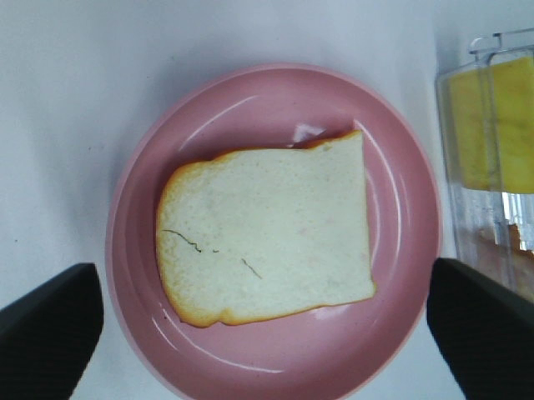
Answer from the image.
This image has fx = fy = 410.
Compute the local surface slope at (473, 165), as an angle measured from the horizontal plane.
81°
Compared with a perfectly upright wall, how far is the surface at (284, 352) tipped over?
85°
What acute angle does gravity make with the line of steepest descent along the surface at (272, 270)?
89°
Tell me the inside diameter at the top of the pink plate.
7.6 inches
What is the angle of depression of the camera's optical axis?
70°
